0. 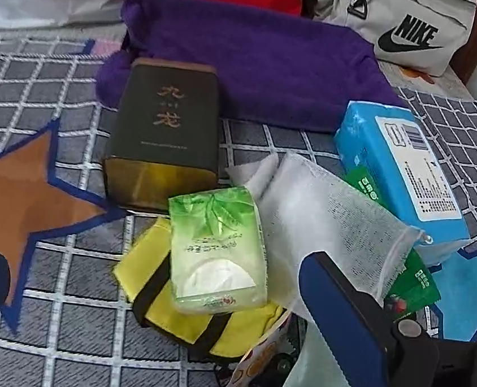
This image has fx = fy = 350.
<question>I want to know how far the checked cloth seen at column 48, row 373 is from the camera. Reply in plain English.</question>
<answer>The distance between the camera and the checked cloth seen at column 48, row 373 comes out to 17.5 cm.</answer>
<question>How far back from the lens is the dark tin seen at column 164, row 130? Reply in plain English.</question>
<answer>Along the camera's viewing axis, the dark tin seen at column 164, row 130 is 23.4 cm out.</answer>
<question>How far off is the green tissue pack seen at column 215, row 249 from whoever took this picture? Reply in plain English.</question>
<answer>Seen from the camera, the green tissue pack seen at column 215, row 249 lies at a depth of 20.3 cm.</answer>
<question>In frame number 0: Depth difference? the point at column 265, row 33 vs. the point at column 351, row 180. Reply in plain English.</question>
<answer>Compared with the point at column 351, row 180, the point at column 265, row 33 is farther from the lens by 19.5 cm.</answer>
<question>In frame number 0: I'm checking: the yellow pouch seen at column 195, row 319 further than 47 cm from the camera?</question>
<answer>No</answer>
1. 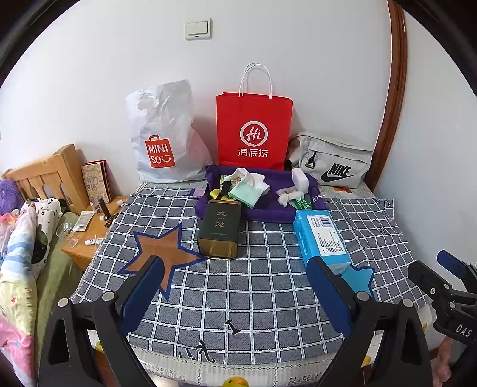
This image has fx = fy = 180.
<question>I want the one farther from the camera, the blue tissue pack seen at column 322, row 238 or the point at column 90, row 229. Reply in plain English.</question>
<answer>Comparing how far the blue tissue pack seen at column 322, row 238 and the point at column 90, row 229 are from the camera, the farther is the point at column 90, row 229.</answer>
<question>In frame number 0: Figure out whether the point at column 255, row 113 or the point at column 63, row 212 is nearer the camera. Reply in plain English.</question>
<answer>Looking at the point at column 63, row 212 and the point at column 255, row 113, the camera sits closer to the point at column 63, row 212.</answer>
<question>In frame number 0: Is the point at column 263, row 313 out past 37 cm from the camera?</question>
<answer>No</answer>
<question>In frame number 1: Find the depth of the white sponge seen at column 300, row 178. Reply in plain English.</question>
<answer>The range from the camera to the white sponge seen at column 300, row 178 is 51.5 cm.</answer>
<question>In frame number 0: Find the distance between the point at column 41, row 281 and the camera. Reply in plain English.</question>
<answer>The camera sees the point at column 41, row 281 at a depth of 20.6 cm.</answer>
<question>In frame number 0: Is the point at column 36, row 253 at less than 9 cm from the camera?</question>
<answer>No</answer>
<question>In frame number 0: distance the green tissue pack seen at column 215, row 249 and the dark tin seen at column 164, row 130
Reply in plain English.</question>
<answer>The direct distance between the green tissue pack seen at column 215, row 249 and the dark tin seen at column 164, row 130 works out to 9.0 cm.</answer>
